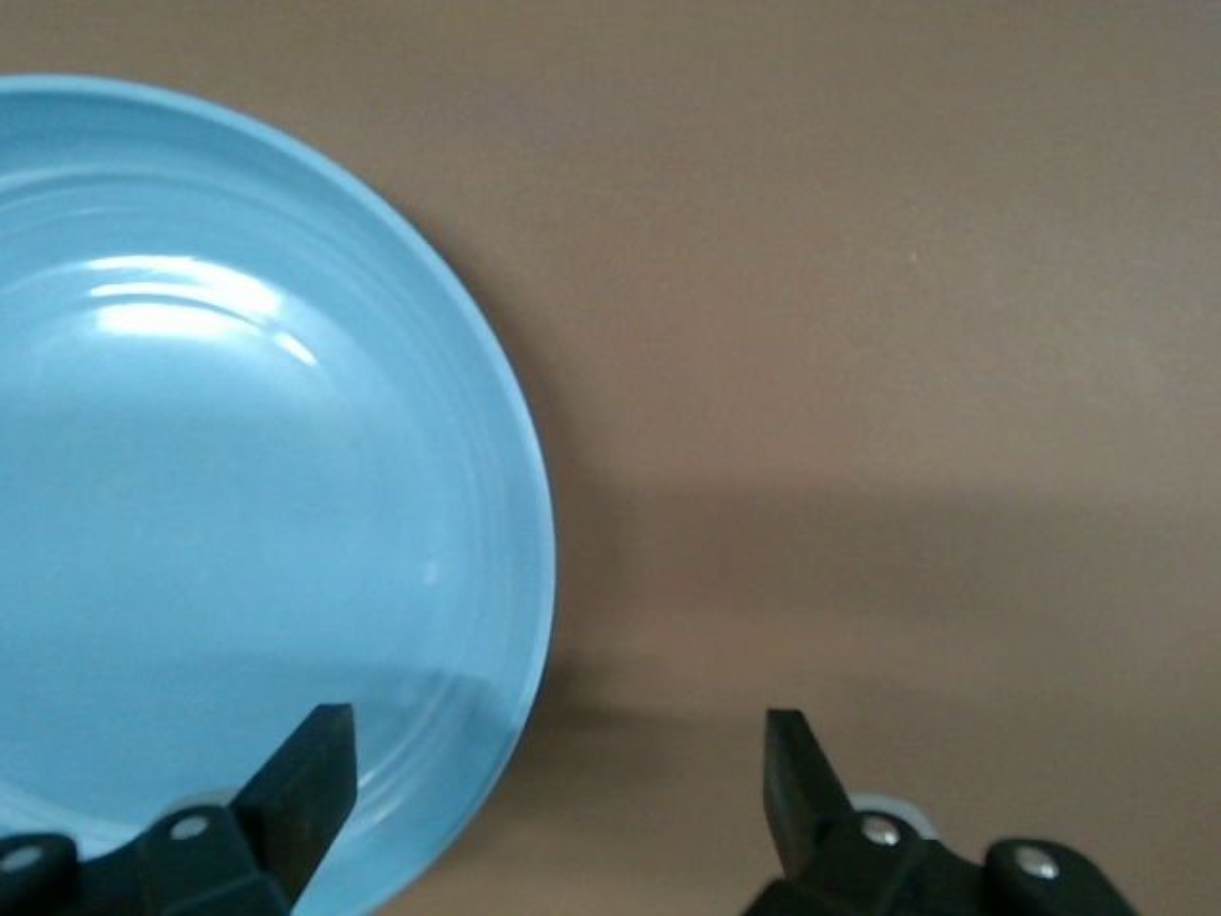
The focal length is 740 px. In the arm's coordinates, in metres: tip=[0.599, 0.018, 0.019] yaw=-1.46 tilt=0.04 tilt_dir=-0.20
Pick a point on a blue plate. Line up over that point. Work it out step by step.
Blue plate: at (273, 485)
Spot straight below the gripper: (571, 686)
Error right in the image: about -0.072 m
Error up in the image: about 0.053 m
Image right, in the arm's axes = (cos(yaw), sin(yaw)) = (cos(-1.46), sin(-1.46)) = (0.111, -0.994)
Image up, in the arm's axes = (-sin(yaw), cos(yaw)) = (0.994, 0.111)
Move = error right * image right + error up * image up = -0.072 * (0.111, -0.994) + 0.053 * (0.994, 0.111) = (0.045, 0.077) m
New position = tip + move = (0.599, 0.018) + (0.045, 0.077) = (0.644, 0.095) m
Distance to move = sqrt(0.045^2 + 0.077^2) = 0.089 m
Already lined up (within 0.02 m)? 0.089 >= 0.02, so no
